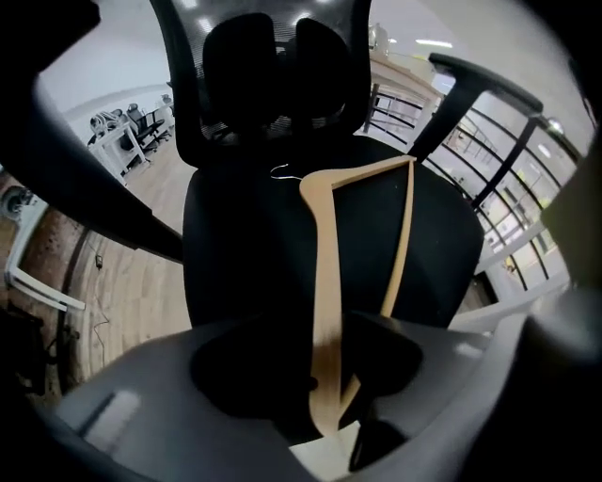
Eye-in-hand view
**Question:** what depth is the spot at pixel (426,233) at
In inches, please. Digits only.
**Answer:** 6.2

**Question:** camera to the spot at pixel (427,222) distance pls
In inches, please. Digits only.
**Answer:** 6.6

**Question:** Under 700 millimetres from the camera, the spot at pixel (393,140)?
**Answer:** Nope

